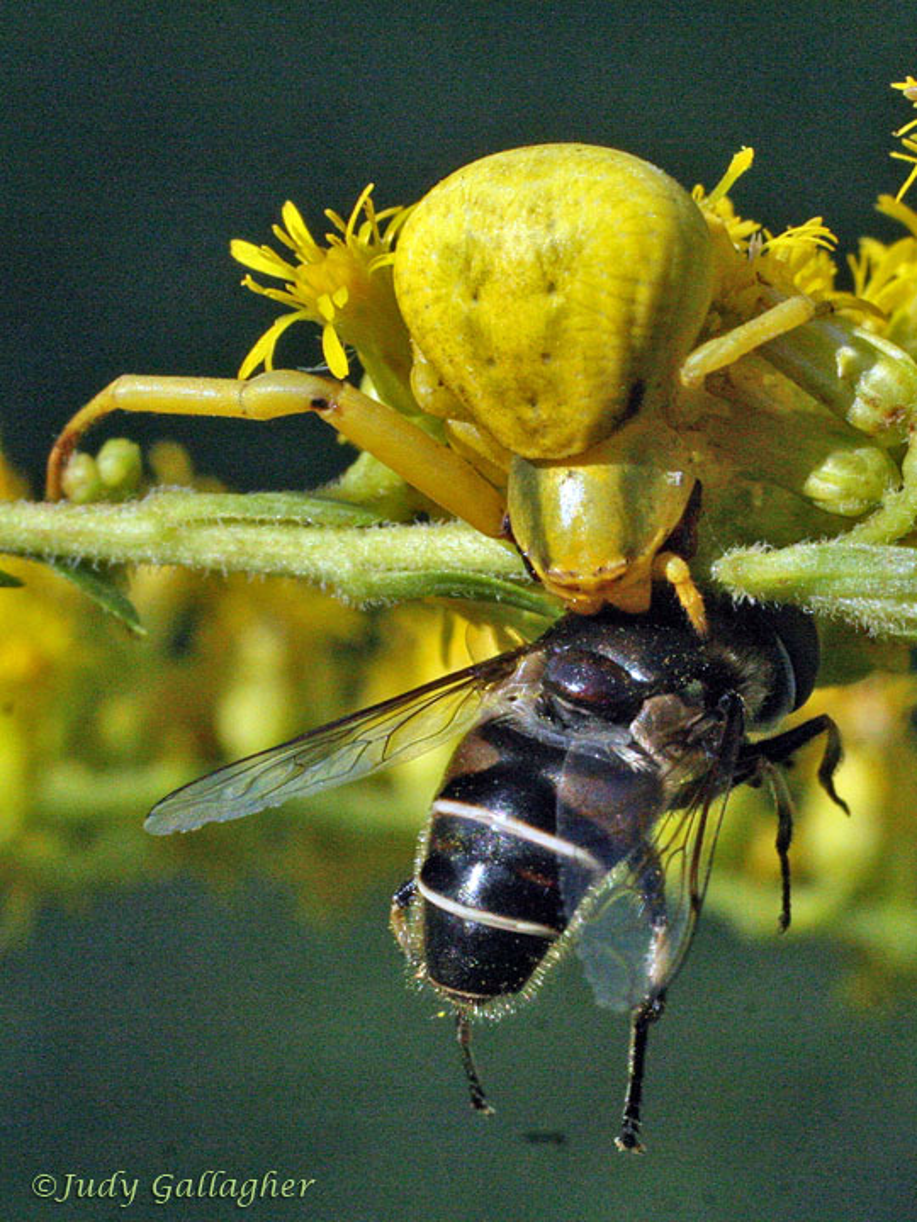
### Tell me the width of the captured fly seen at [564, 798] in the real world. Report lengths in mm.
Best guess: 16 millimeters.

